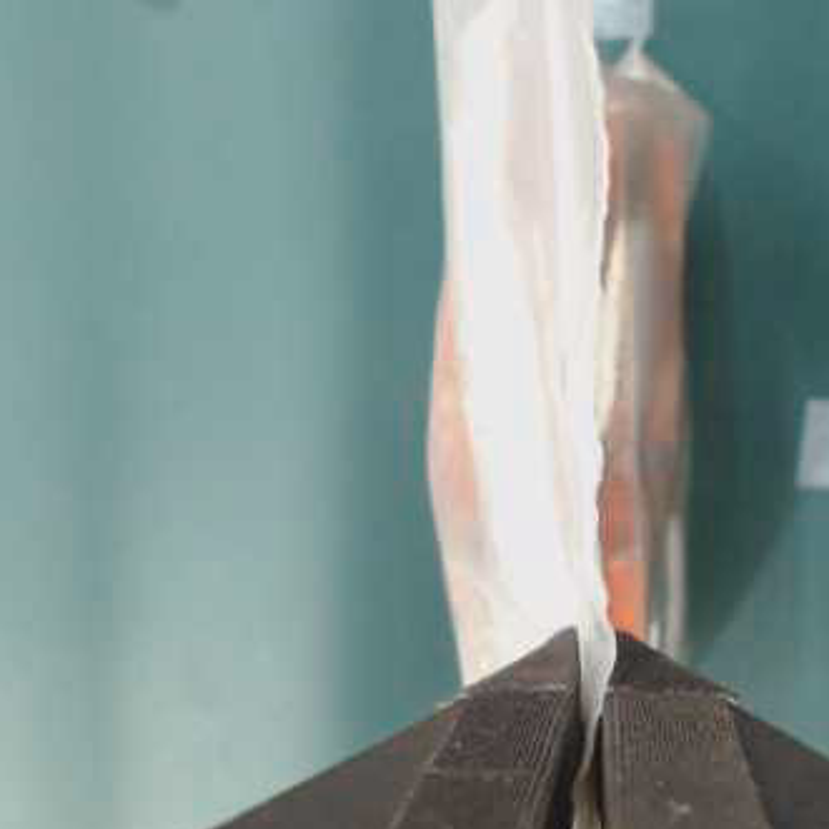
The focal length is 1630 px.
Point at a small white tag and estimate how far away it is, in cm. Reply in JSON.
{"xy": [822, 444], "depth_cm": 33.8}
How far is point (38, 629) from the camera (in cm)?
35.2
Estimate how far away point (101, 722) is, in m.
0.360
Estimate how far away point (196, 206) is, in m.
0.321
